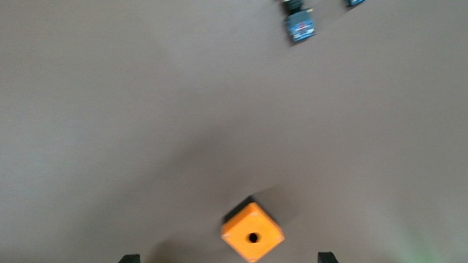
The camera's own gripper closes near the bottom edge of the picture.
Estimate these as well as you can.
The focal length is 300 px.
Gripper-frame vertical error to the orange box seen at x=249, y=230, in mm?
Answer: down 114
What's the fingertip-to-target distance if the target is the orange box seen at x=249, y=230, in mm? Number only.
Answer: 349
